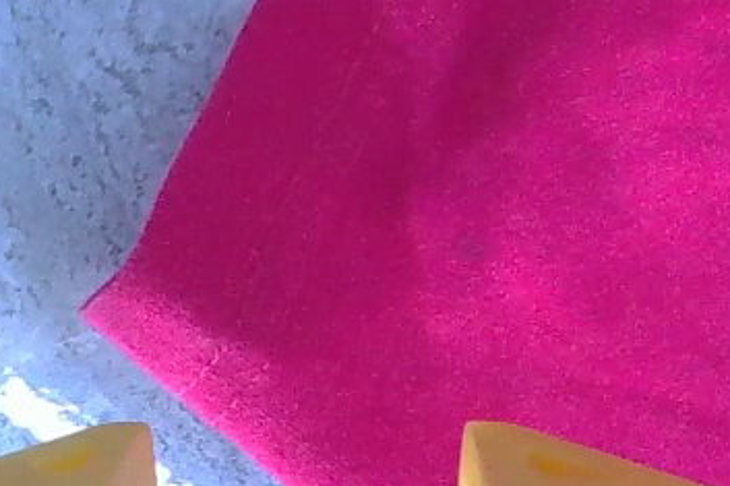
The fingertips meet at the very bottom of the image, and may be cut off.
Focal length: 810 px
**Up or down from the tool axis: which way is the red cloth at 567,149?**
Shift up.

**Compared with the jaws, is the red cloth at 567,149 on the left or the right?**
That's right.

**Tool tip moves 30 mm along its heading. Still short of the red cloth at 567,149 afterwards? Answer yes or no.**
yes

